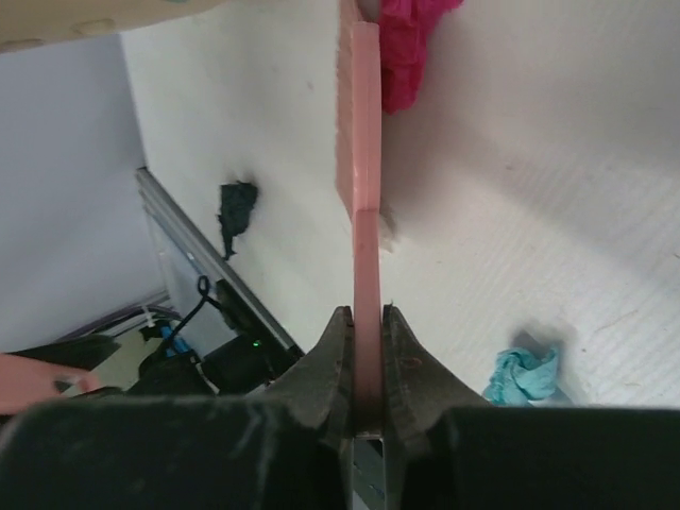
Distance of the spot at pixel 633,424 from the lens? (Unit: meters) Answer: Roughly 0.032 meters from the viewpoint.
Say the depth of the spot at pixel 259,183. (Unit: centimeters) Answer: About 37.4 centimeters.
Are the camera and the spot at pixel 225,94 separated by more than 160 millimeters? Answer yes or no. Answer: yes
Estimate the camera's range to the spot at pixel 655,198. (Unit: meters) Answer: 0.146 meters.
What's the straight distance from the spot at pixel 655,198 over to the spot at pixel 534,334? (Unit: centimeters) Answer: approx 9.1 centimeters
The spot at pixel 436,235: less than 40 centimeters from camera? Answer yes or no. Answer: yes
